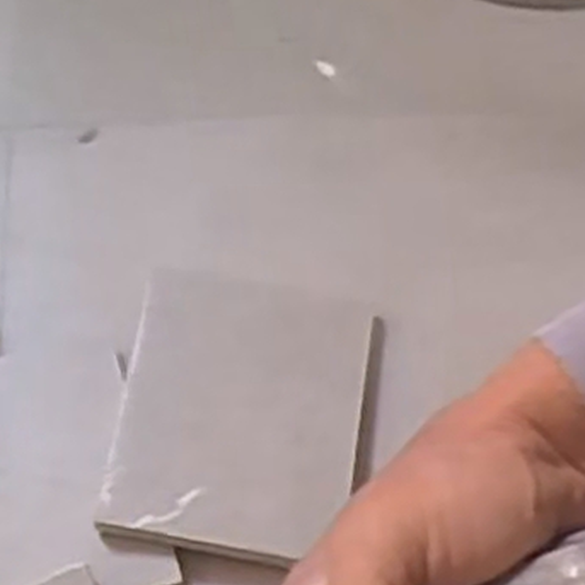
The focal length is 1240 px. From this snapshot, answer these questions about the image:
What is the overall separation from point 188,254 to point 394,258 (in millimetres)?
88

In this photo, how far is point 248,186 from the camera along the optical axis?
1.798 ft

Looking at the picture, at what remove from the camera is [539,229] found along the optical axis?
55.1cm

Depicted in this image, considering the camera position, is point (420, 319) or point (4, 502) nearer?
point (4, 502)

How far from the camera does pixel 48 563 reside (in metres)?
0.45

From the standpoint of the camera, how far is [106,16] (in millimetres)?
583

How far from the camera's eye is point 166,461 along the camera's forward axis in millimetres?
462

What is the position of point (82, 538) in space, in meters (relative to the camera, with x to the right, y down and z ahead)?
(-0.079, 0.092, 0.456)

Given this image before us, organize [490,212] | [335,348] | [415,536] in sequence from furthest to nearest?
[490,212], [335,348], [415,536]

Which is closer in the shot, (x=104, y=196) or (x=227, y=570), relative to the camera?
(x=227, y=570)

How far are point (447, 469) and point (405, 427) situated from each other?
0.20 m

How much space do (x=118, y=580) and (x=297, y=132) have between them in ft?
0.73

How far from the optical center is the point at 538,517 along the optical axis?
11.98 inches

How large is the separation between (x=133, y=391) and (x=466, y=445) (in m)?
0.20

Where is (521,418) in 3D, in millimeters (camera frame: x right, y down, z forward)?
(58, 32, 315)

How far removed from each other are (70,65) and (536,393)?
32.2 cm

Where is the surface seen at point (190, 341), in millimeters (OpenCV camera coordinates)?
(-40, 20, 489)

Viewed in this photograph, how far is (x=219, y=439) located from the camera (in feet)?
1.53

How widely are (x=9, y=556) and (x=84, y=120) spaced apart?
202 millimetres

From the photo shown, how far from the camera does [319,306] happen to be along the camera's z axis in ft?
1.69

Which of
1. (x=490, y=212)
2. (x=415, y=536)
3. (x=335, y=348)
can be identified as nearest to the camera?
(x=415, y=536)

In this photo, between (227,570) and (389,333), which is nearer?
(227,570)

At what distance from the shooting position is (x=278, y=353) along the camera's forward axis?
0.49 m
